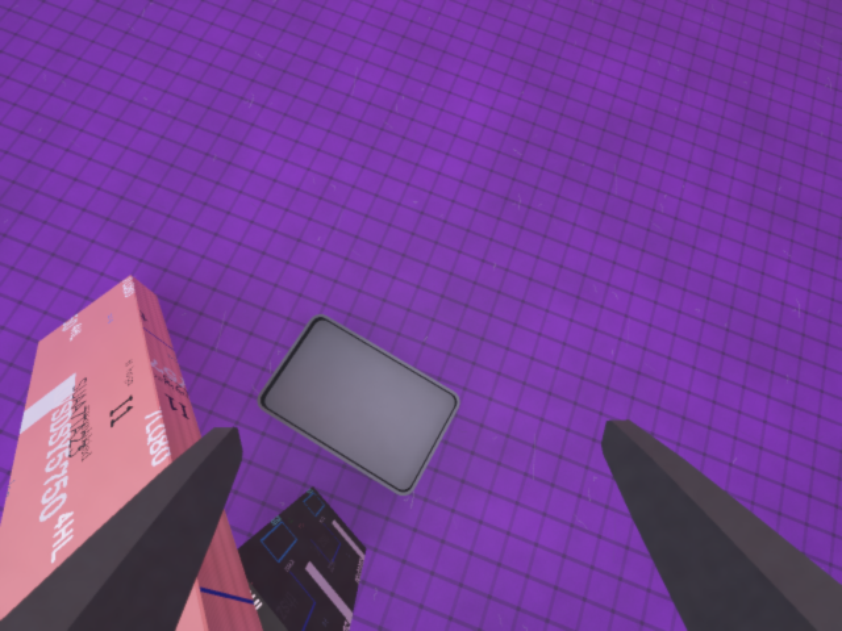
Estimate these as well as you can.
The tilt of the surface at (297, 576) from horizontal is 90°.
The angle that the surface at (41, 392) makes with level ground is 39°.
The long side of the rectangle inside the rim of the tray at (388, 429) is 95 mm.
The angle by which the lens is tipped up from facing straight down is 15°.
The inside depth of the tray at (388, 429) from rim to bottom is 8 mm.
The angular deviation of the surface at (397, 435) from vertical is 90°.
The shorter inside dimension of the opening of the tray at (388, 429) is 59 mm.
